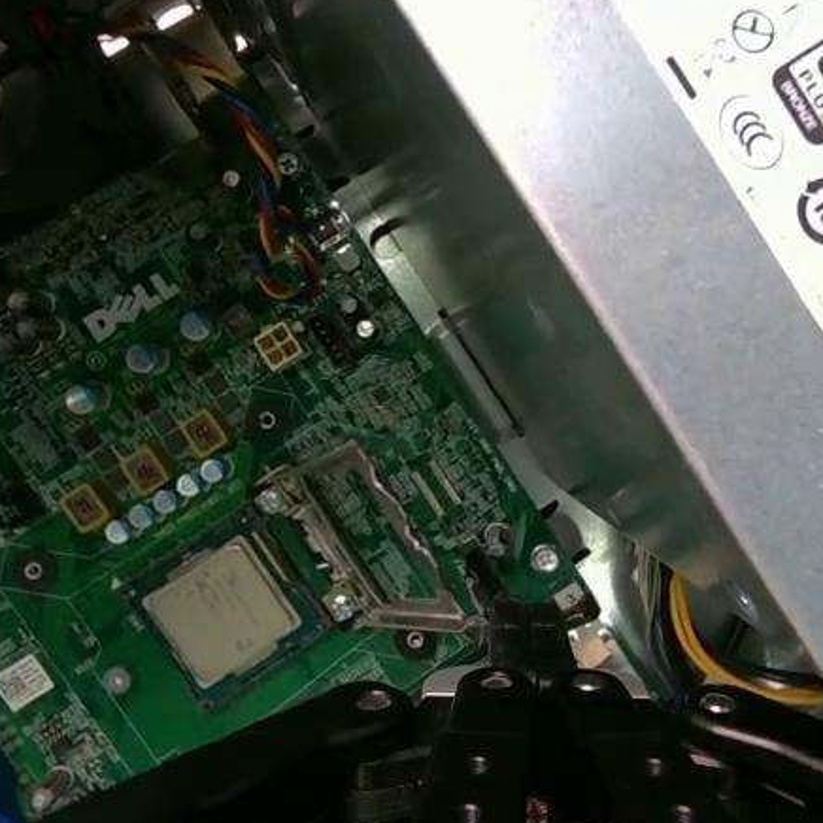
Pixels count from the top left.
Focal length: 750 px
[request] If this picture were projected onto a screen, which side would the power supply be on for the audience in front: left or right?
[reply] Right
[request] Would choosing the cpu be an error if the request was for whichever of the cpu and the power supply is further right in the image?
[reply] Yes
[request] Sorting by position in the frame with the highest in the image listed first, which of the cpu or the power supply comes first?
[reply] The power supply
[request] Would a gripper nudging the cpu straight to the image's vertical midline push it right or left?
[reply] Right
